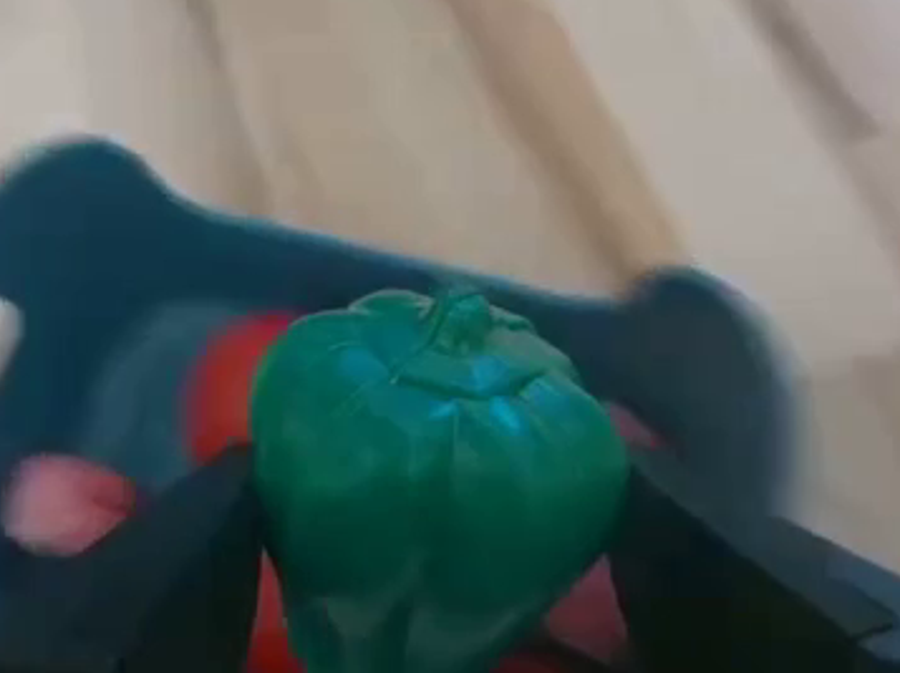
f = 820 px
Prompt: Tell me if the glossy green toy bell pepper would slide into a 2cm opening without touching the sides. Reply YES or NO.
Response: NO

